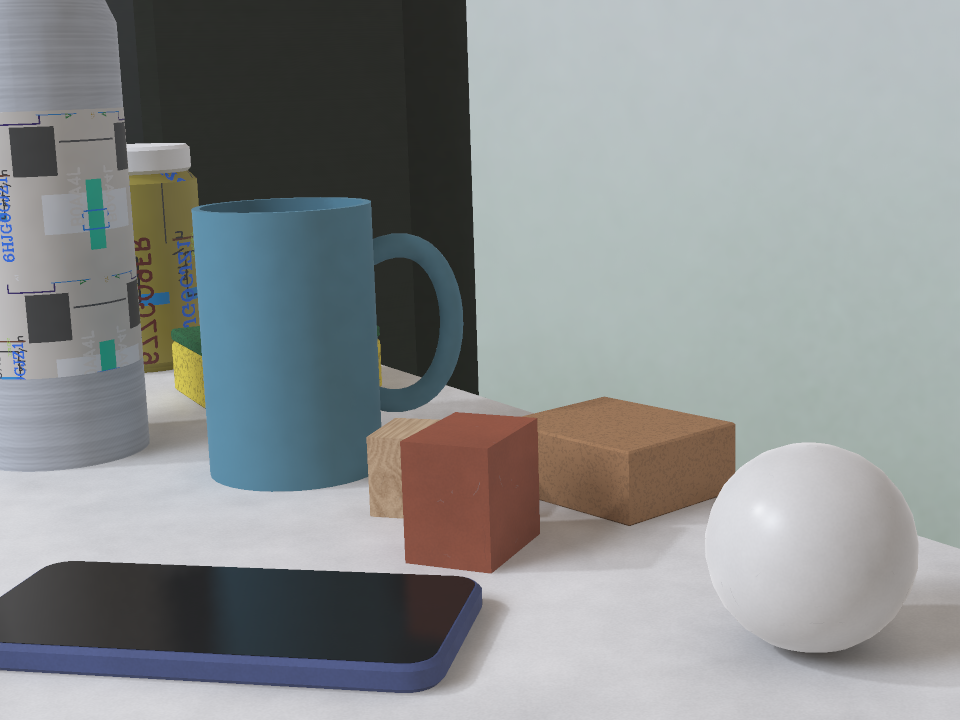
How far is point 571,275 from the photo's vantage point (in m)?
1.17

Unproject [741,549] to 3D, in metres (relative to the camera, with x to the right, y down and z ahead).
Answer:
(0.068, 0.049, 0.366)

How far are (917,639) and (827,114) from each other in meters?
0.57

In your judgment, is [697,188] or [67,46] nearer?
[67,46]

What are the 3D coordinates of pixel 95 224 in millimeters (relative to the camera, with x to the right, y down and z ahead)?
(-161, -57, 588)

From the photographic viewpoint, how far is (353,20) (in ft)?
9.79

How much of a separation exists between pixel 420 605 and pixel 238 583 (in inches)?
2.40

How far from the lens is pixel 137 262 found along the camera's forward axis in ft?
2.56

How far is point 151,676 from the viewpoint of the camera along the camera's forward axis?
37.9cm

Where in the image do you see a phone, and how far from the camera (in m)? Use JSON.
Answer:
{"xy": [238, 625], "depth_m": 0.395}

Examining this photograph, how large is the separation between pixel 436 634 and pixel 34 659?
4.35 inches

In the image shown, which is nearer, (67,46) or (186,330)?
(67,46)

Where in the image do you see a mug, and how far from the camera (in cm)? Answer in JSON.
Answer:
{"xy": [302, 338], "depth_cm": 54.3}

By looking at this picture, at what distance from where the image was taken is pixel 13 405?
0.59 metres

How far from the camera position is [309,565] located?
1.532ft

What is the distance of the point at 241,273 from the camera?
539 millimetres

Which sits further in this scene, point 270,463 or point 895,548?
point 270,463

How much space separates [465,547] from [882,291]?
1.671 feet

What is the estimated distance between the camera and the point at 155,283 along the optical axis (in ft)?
2.57
